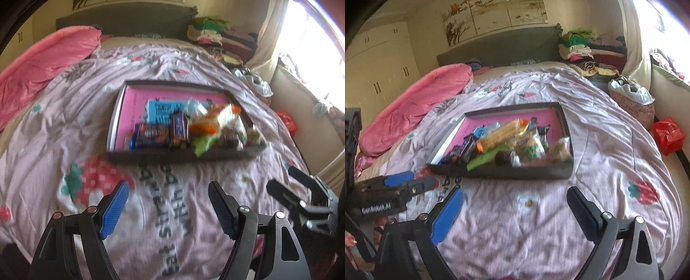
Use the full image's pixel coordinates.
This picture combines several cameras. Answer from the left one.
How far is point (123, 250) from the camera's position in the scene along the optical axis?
0.12 m

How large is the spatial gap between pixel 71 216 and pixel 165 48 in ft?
2.96

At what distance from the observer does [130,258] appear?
118 millimetres

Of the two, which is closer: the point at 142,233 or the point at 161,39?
the point at 142,233

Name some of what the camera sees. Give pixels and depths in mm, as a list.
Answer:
- dark shallow tray [183, 156]: 200 mm
- blue cookie pack [151, 134]: 205 mm

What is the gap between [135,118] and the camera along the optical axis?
0.847 ft

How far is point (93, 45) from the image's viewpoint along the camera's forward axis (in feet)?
1.87

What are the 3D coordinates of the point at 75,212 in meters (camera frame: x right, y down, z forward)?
(-0.130, 0.089, 0.133)

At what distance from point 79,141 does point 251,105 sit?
499 mm

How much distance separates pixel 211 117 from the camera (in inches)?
7.87

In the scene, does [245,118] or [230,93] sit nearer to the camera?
[245,118]

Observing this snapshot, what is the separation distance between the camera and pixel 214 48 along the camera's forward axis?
1.19 metres

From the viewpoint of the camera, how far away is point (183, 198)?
182 millimetres

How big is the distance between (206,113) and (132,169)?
0.512 feet

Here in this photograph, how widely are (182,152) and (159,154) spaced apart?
3.1 centimetres

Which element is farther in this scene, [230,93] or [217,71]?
[217,71]

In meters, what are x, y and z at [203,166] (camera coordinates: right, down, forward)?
(0.057, 0.033, 0.220)

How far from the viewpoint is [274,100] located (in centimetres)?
126.2
